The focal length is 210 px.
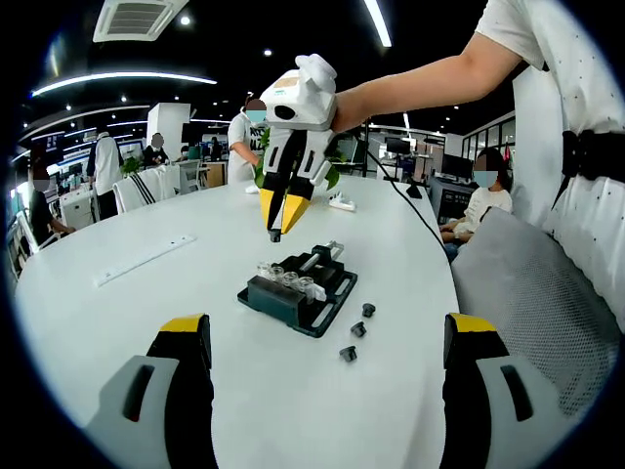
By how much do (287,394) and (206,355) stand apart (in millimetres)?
125

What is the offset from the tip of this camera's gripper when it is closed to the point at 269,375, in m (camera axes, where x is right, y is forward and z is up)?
(-0.058, 0.048, -0.088)

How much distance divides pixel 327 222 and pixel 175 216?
53.8 centimetres

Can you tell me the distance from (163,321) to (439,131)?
680.2cm

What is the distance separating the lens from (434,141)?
16.197ft

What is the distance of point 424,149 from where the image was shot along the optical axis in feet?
15.546

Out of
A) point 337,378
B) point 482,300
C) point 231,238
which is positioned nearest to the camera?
point 337,378

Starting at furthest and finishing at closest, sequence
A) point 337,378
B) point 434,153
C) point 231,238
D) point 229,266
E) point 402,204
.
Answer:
point 434,153 > point 402,204 > point 231,238 > point 229,266 > point 337,378

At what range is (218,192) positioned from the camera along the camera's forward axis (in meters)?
0.972

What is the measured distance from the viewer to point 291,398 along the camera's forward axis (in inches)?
5.58

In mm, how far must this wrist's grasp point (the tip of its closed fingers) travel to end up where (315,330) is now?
126

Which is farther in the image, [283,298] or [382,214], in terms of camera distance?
[382,214]

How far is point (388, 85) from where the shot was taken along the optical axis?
0.215 m

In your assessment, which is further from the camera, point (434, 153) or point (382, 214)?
point (434, 153)

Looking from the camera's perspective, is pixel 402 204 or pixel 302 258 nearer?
pixel 302 258

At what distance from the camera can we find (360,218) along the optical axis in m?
0.675

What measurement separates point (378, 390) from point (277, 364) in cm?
10.6

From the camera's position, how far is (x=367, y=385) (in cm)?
15.8

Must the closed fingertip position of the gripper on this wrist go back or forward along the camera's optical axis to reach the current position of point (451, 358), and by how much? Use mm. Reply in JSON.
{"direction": "back", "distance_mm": 52}

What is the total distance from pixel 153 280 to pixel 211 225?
0.289 m

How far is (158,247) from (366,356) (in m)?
0.492

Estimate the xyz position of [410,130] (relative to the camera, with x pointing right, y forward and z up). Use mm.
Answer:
(2398, 4838, 2702)

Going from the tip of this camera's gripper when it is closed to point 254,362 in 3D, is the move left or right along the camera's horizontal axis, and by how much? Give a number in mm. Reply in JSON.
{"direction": "left", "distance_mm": 76}

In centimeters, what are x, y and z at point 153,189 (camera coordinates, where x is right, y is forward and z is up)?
(-85.3, 76.5, 20.1)

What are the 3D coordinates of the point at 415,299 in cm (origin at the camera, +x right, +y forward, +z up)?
(14.6, 28.9, -11.1)

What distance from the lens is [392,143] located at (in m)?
3.976

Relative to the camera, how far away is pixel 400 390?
148 mm
